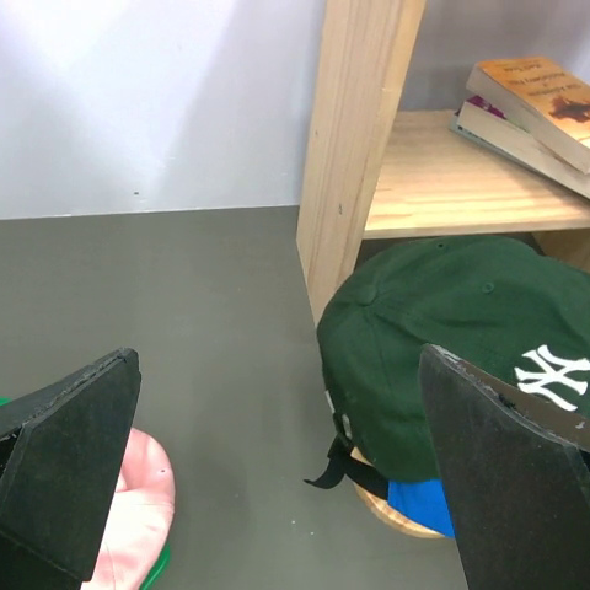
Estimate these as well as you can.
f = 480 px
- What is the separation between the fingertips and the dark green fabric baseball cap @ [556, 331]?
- 208 mm
